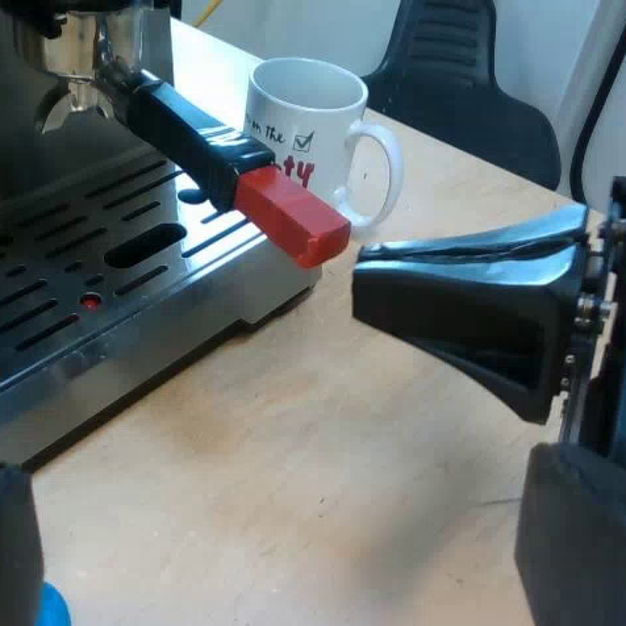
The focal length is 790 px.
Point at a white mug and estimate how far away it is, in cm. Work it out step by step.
Position in the image: (313, 124)
Edge pixels: (255, 68), (399, 192)
Apparent size = sqrt((399 - 255)^2 + (192 - 68)^2) = 190 px
True size ≈ 13.1 cm
Depth = focal length * true size / apparent size = 790 * 13.1 / 190 = 54.5 cm
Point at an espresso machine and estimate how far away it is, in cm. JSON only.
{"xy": [38, 243], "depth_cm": 43.0}
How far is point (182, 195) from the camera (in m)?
0.489
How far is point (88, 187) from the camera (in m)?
0.477
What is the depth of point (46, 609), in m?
0.317
